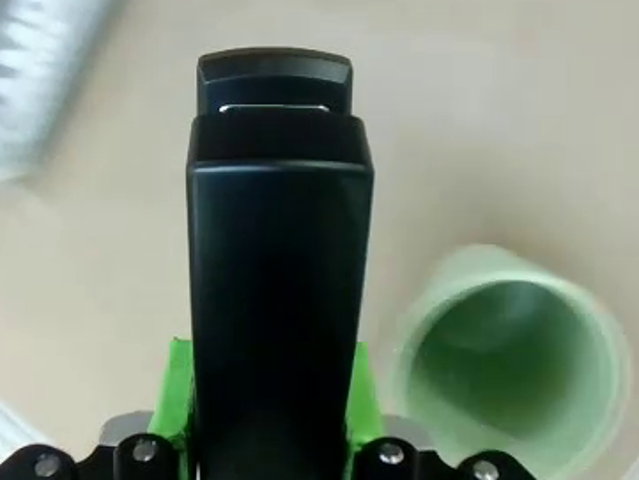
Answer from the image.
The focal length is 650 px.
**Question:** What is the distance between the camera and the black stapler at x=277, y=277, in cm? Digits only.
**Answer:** 10.1

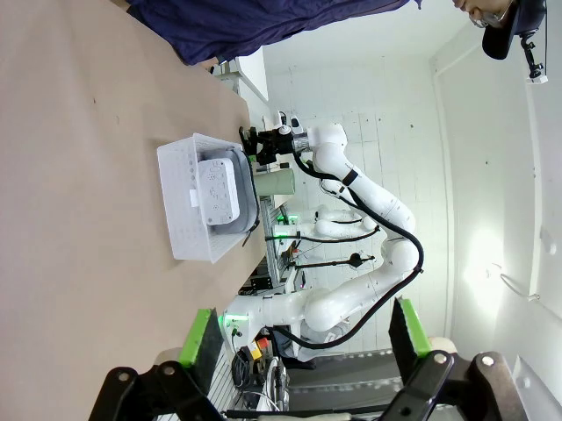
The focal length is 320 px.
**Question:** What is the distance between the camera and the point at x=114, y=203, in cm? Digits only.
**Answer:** 38.0

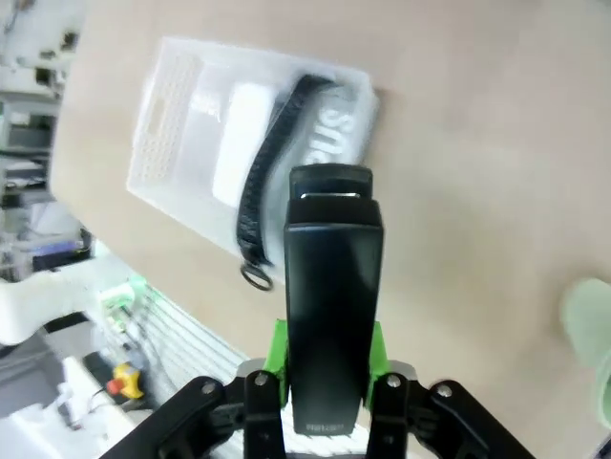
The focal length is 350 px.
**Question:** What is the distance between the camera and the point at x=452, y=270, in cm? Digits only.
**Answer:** 32.4

